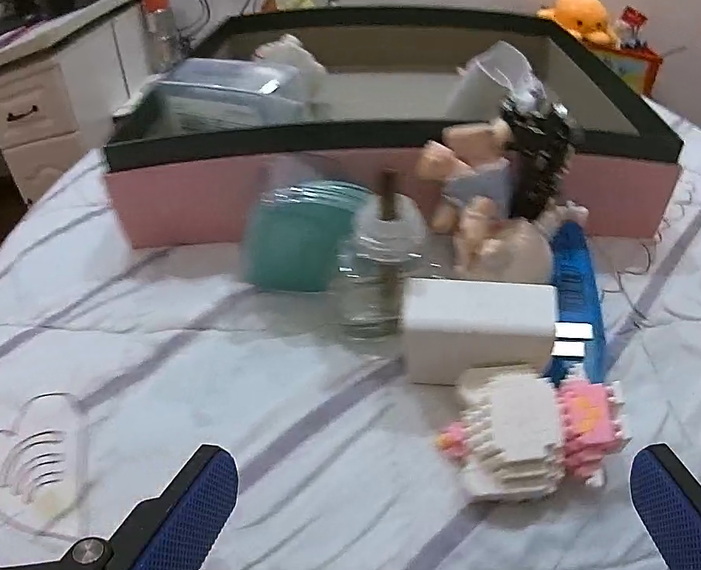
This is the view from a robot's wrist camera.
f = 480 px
Question: Guess how far point (437, 534) is from the lens.
Answer: 12.9 centimetres

Question: Say how far point (31, 185) is from point (437, 534).
Answer: 134.8 centimetres

Question: What's the camera depth reading for point (603, 408)?
Answer: 12.8 centimetres

Question: Quick one: depth of point (446, 217)?
Answer: 19.0 centimetres

Question: Now determine: point (512, 70) or point (348, 486), which is farther from the camera?
Answer: Point (512, 70)

Question: Measure how far point (446, 217) and point (661, 214) are from each other.
Answer: 12.4 centimetres

